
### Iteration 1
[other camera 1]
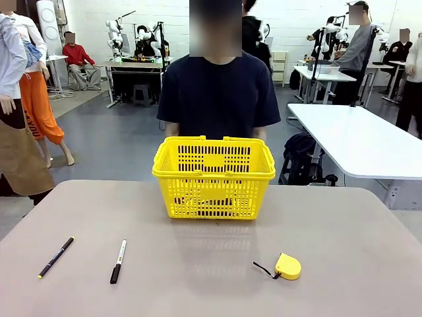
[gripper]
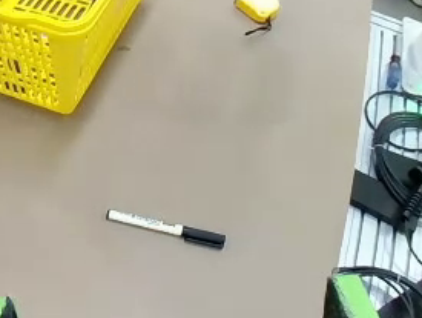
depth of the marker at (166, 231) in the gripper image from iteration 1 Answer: 24.6 inches
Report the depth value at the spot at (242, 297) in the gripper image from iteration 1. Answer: 23.6 inches

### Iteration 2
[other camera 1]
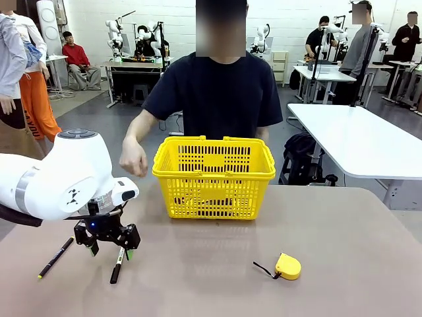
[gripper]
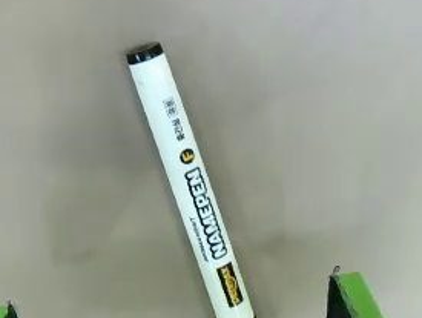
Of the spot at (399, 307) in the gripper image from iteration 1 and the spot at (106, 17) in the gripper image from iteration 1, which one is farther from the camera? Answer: the spot at (399, 307) in the gripper image from iteration 1
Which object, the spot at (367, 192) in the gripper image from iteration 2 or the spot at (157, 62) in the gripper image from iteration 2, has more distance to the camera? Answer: the spot at (367, 192) in the gripper image from iteration 2
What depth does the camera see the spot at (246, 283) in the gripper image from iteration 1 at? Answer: 23.9 inches
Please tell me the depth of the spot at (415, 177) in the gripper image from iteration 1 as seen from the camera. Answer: 35.5 inches
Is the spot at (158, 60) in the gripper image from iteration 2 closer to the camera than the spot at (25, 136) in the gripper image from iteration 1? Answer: yes
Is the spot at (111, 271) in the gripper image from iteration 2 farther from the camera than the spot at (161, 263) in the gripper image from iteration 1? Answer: no
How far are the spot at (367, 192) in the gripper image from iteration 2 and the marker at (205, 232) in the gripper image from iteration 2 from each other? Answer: 2.0 inches
